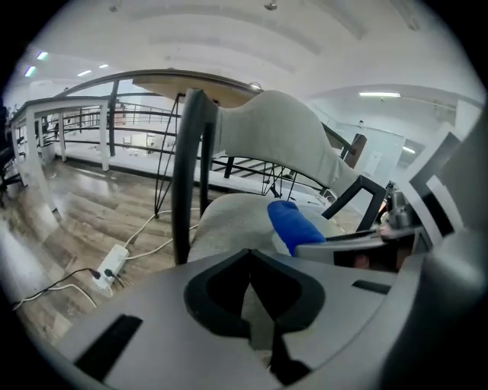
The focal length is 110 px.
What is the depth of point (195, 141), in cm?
11.4
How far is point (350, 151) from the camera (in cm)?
121.0
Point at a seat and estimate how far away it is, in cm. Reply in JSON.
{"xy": [229, 217], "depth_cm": 21.8}
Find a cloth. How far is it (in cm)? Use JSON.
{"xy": [294, 225], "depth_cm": 14.1}
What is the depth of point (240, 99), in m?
0.339
